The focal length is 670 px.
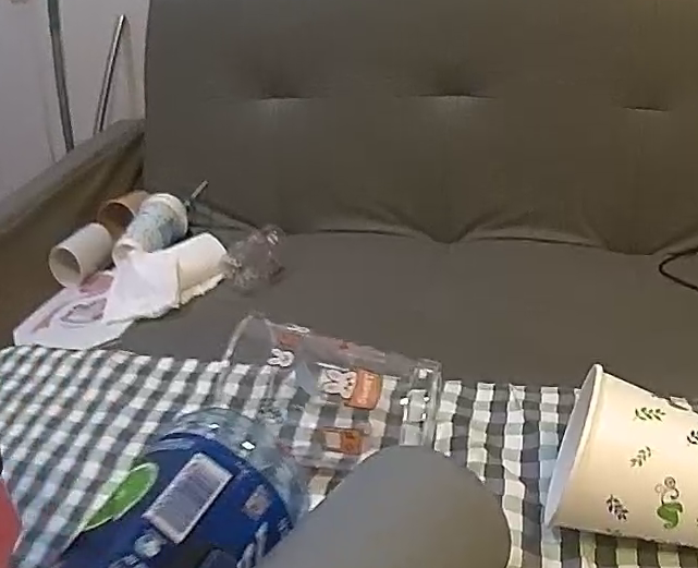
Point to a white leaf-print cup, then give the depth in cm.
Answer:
(660, 463), 22.9 cm

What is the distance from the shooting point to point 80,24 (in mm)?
1288

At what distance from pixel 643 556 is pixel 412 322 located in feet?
1.99

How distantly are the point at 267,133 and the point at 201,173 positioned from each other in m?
0.15

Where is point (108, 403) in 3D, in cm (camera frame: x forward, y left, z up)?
(39.3, 15.1, -6.8)

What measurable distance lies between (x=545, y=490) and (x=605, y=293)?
2.123 ft

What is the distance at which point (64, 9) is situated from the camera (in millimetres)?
1283

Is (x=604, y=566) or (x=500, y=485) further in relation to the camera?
(x=500, y=485)

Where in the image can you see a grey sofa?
(480, 136)

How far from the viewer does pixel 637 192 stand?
38.26 inches

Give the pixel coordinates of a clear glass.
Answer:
[339, 376]

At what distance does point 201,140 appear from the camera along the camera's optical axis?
3.850 ft

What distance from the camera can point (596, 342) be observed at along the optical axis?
77.3cm

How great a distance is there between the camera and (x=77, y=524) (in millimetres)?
305

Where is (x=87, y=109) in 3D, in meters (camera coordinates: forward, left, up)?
(1.366, 0.587, 0.381)

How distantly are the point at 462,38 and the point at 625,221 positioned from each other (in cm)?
39.0

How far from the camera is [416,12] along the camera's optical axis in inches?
39.87

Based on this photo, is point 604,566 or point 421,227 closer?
point 604,566

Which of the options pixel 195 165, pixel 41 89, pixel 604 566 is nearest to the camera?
pixel 604 566

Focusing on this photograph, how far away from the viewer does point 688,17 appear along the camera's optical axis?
0.89m

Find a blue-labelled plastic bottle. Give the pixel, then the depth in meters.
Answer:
(186, 507), 0.224 meters
